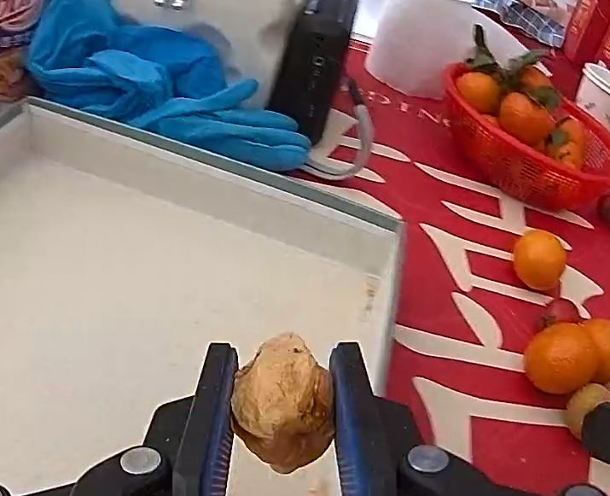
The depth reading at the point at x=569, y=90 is 132 centimeters.
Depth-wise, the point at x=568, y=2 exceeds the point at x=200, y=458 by 140 centimeters.
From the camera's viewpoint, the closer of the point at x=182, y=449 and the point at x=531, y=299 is the point at x=182, y=449.
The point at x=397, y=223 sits 24 centimeters from the camera.
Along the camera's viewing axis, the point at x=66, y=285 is 21 centimeters out.
